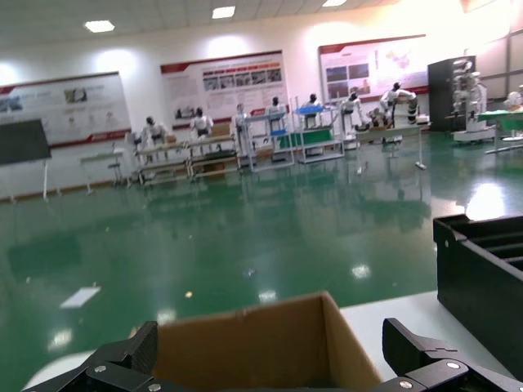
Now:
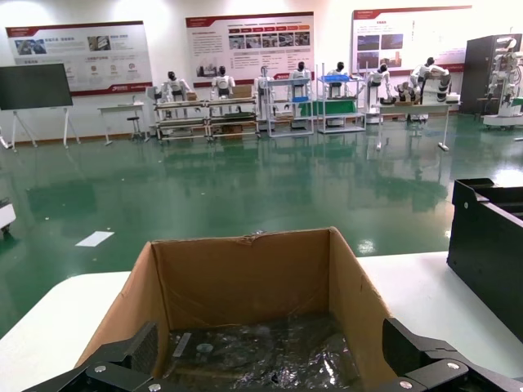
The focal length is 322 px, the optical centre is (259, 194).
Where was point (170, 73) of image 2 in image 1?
[148, 118]
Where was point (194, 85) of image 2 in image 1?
[173, 128]
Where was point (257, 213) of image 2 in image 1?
[246, 251]
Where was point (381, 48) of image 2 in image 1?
[349, 78]
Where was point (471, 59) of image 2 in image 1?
[434, 81]
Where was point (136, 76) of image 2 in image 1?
[114, 124]
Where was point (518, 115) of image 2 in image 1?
[485, 129]
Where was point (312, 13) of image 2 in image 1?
[281, 51]
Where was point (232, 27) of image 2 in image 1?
[206, 70]
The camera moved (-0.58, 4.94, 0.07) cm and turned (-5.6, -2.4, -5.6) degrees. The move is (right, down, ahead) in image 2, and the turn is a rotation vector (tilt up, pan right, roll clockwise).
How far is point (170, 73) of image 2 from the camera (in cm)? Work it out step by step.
Match in image 1: (148, 118)
Lens distortion: small
With the camera's turn undone = (148, 118) rotated by (5.6, 2.4, 5.6) degrees = (169, 75)
Shift in y = 75 - 73 = 2 px, too small to triangulate
Estimated depth ≈ 646.0 cm
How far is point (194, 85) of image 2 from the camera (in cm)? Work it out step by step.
Match in image 1: (173, 128)
Lens distortion: small
With the camera's turn undone = (173, 128) rotated by (5.6, 2.4, 5.6) degrees = (194, 88)
Shift in y = 88 - 85 = 3 px, too small to triangulate
Estimated depth ≈ 679.4 cm
